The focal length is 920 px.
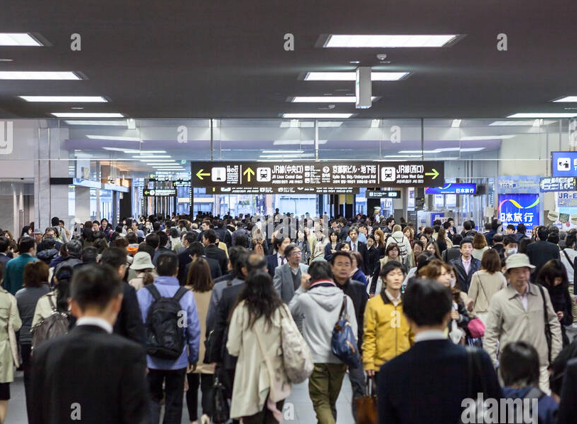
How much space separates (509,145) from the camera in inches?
1001

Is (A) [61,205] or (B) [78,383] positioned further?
(A) [61,205]

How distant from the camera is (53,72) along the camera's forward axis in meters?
15.2

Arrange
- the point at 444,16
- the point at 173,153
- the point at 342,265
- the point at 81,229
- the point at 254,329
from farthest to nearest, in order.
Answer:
the point at 173,153 > the point at 81,229 > the point at 444,16 > the point at 342,265 > the point at 254,329

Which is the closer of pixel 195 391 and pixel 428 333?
pixel 428 333

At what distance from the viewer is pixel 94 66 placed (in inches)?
573

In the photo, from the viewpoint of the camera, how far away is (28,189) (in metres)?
30.6

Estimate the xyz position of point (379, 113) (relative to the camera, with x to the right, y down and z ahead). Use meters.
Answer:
(2.25, -2.45, 22.94)

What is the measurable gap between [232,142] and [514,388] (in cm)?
2062

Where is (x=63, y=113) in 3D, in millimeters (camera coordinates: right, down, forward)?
(-5485, -2402, 22527)

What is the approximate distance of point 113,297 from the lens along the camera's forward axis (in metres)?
3.82

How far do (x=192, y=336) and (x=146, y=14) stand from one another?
4.47 m

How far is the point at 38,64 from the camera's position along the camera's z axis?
47.1ft

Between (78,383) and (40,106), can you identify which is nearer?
(78,383)

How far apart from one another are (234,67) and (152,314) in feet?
25.8

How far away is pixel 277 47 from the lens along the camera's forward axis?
1292 cm

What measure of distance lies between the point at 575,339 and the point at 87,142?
71.5 ft

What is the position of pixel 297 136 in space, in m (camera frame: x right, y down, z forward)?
(0.24, -2.00, 24.56)

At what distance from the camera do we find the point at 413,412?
3.77 metres

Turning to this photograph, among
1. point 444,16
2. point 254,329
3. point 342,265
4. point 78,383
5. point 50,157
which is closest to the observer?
point 78,383

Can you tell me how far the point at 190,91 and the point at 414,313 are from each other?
1476 cm

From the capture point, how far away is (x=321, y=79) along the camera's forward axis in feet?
52.8

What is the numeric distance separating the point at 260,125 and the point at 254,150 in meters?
0.75
